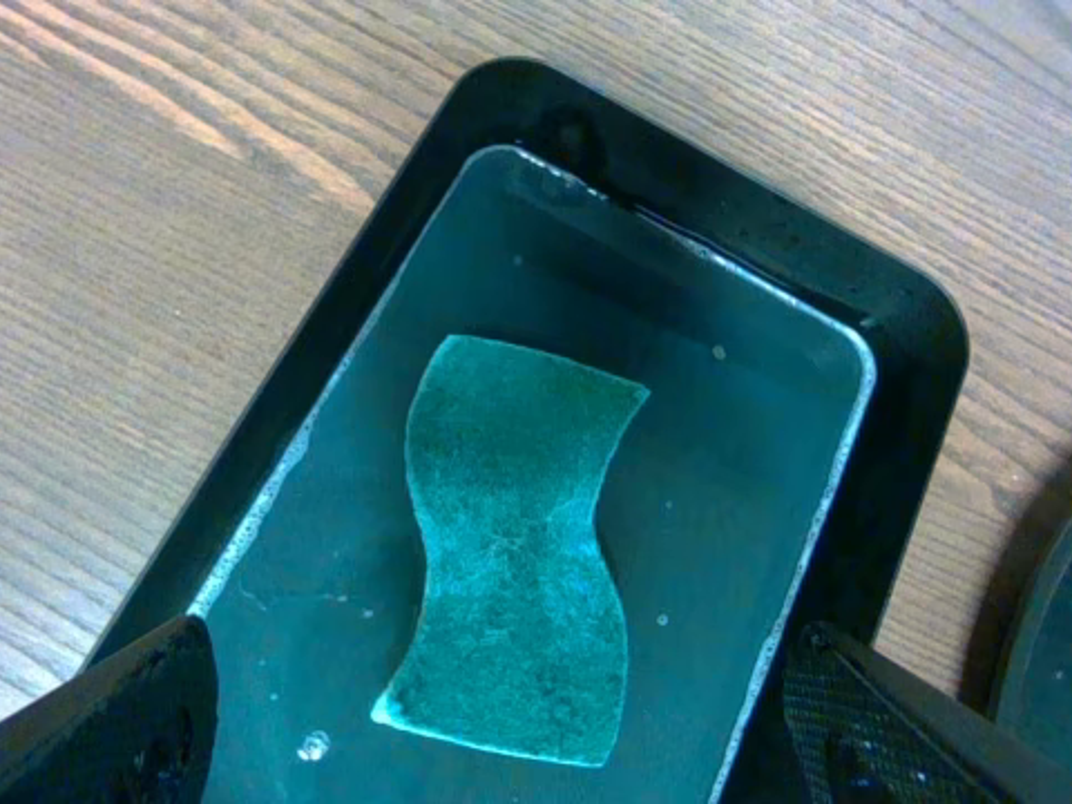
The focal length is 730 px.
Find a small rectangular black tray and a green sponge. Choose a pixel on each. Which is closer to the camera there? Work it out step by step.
Small rectangular black tray: pixel (912, 336), depth ≈ 24.7 cm
Green sponge: pixel (510, 557), depth ≈ 20.4 cm
Depths: 20.4 < 24.7
Closer to the camera: green sponge
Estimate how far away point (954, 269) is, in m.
0.286
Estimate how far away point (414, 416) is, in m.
0.217
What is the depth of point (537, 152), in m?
0.261
